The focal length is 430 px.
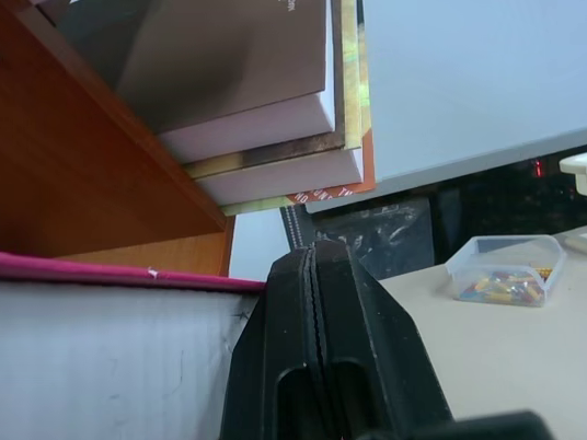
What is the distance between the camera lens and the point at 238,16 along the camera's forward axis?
21.5 centimetres

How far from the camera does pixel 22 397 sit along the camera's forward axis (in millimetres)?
60

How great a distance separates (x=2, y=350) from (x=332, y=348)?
0.05 m

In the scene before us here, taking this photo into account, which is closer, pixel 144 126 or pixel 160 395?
pixel 160 395

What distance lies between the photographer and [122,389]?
68 millimetres

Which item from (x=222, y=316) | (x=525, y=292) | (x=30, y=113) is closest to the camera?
(x=222, y=316)

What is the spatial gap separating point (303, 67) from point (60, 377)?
0.16 m

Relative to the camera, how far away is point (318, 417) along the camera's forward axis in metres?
0.06

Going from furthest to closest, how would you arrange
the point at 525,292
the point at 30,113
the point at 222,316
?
the point at 525,292, the point at 30,113, the point at 222,316

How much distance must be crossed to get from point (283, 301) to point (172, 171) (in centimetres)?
15.2

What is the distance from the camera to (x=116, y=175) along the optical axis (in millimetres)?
214

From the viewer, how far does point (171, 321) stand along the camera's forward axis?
0.08m

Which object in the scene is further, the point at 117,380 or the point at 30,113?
the point at 30,113

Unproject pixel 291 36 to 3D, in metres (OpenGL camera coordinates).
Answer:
(-0.001, 0.083, -0.197)

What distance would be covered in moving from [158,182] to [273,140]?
0.06 meters

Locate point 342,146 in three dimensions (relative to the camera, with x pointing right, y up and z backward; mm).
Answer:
(21, 32, -190)

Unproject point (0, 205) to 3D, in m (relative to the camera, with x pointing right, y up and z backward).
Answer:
(-0.183, 0.009, -0.260)

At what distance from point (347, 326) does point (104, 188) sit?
197 millimetres

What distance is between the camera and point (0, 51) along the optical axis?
152 mm

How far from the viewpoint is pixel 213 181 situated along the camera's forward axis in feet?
0.74

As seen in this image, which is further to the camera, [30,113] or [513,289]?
[513,289]

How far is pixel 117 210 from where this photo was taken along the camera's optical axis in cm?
24.4

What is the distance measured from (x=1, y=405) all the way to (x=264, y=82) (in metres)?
0.16
